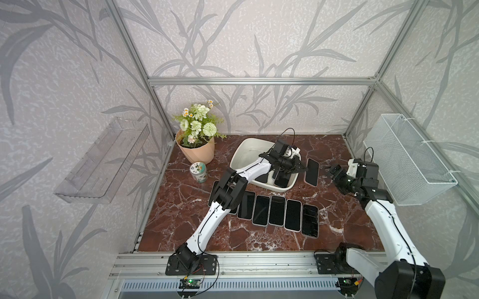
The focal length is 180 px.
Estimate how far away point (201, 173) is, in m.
0.95
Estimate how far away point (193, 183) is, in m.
1.00
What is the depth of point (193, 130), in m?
0.84
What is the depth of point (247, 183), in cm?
64.2
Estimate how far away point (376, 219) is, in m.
0.52
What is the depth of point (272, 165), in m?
0.80
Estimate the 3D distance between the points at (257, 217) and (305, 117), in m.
0.70
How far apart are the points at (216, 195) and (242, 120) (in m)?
0.64
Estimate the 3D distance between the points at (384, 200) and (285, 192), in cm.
48.0
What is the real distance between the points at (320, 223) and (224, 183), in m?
0.52
